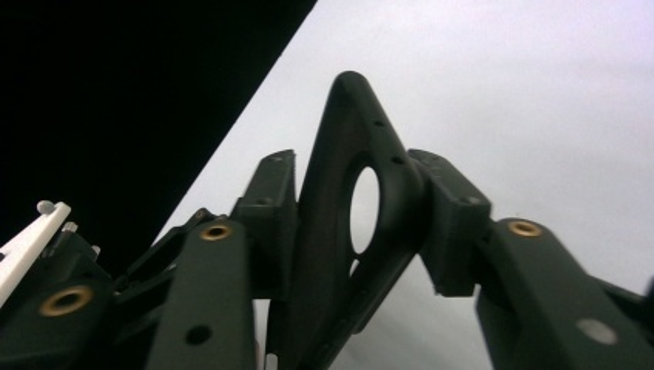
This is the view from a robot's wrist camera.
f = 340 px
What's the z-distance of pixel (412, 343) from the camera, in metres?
0.206 metres
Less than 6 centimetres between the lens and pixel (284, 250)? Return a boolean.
False
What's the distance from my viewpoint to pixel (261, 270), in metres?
0.082 metres
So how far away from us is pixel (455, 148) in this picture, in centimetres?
25.2 centimetres
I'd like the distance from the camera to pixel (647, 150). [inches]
7.1 inches
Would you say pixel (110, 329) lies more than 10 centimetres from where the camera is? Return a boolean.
False
